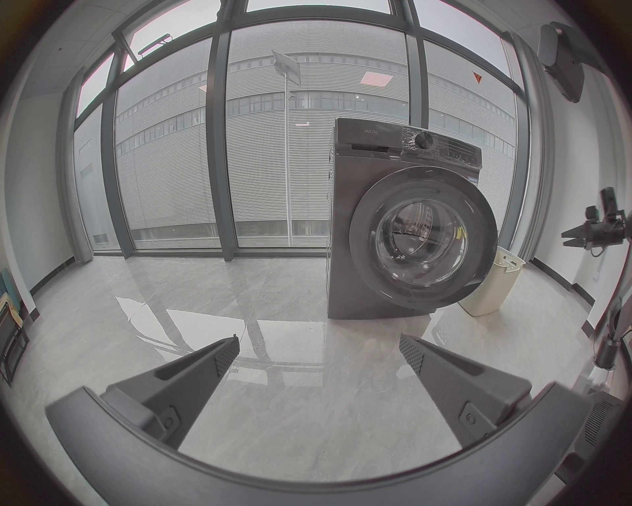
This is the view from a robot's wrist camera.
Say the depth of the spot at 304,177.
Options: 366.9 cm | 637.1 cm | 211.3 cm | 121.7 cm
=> 121.7 cm
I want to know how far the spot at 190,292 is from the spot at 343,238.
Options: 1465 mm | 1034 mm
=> 1034 mm
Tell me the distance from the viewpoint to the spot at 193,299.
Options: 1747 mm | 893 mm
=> 893 mm
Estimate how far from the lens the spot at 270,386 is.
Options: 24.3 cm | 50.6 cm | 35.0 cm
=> 50.6 cm
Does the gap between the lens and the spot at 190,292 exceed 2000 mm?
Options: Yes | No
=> No
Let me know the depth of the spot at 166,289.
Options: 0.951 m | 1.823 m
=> 0.951 m
